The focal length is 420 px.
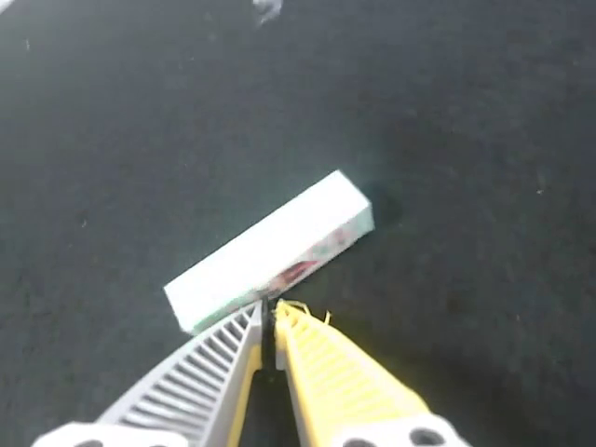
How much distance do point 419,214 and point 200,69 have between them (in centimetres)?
12.0

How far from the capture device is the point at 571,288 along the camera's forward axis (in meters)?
0.119

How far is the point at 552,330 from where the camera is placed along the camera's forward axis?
116mm

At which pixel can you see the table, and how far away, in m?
[466,139], 0.144 m

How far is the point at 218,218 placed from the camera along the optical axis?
159 mm

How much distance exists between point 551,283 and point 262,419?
0.093m

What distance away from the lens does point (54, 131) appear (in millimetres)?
205

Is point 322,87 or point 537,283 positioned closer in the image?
point 537,283

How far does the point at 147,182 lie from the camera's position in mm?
175

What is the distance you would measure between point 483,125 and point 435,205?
3.3 cm

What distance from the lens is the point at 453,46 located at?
15.9cm

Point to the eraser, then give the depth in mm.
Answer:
(270, 250), 131 mm

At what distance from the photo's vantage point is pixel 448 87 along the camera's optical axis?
0.503ft

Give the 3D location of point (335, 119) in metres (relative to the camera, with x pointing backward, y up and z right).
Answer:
(-0.162, 0.038, 0.018)

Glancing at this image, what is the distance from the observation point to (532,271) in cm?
12.3

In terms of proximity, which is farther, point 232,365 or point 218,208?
point 218,208

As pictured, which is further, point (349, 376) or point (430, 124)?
point (430, 124)

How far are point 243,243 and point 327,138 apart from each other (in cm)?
5.4

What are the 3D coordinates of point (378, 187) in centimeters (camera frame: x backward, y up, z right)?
(-14.6, 1.1, 3.1)
